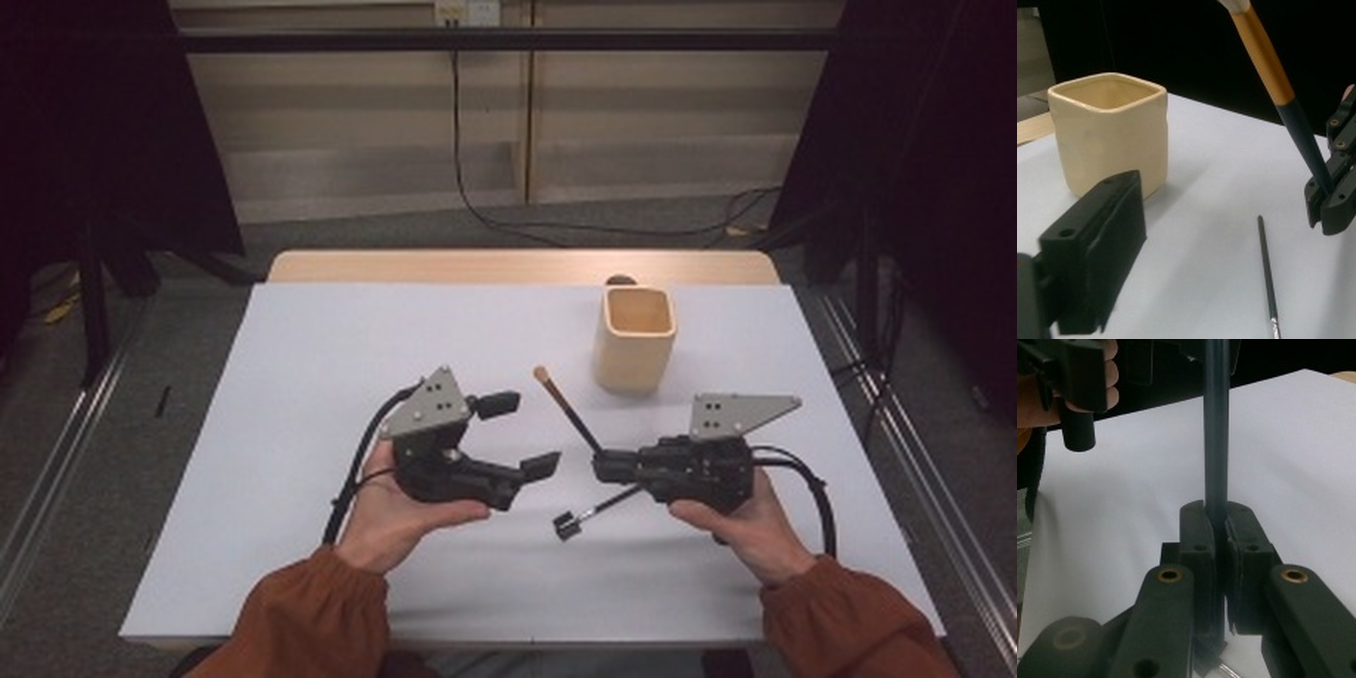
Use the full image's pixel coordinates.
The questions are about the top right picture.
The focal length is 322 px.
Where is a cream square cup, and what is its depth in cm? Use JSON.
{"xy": [1106, 134], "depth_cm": 25.8}
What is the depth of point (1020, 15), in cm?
133.9
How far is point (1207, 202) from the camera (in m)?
0.342
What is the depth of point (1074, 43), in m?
1.102
